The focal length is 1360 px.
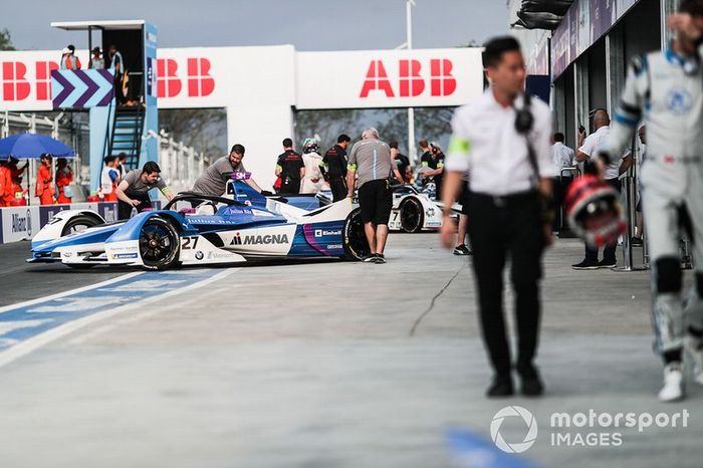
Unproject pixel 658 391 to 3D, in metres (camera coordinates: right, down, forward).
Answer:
(1.45, 0.74, 6.41)

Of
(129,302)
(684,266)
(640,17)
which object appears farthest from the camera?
(640,17)

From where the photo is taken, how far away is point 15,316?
426 inches

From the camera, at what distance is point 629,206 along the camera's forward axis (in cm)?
1483

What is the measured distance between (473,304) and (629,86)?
410 cm

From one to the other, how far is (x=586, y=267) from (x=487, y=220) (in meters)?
8.35

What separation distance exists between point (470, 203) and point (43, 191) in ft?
83.3

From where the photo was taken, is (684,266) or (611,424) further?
(684,266)

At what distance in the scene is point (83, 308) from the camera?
11.2 meters

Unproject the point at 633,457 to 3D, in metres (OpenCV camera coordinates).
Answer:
(1.08, 0.85, 5.19)

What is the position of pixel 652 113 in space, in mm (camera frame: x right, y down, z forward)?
(1449, -578, 6543)

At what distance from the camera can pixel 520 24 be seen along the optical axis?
34250 mm

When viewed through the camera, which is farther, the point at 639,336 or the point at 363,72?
the point at 363,72

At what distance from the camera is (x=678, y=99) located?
6.45m

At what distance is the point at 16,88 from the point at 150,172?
26.9m

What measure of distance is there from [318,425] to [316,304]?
5152 millimetres

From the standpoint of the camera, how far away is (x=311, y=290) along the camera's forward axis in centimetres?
1239

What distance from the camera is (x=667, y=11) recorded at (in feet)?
53.7

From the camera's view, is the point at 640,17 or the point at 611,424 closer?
the point at 611,424

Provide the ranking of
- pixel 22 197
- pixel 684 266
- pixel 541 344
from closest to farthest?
pixel 541 344 → pixel 684 266 → pixel 22 197

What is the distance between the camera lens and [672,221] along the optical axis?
6504 millimetres

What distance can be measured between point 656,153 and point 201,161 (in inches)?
2068

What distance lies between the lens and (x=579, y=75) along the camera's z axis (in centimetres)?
2841
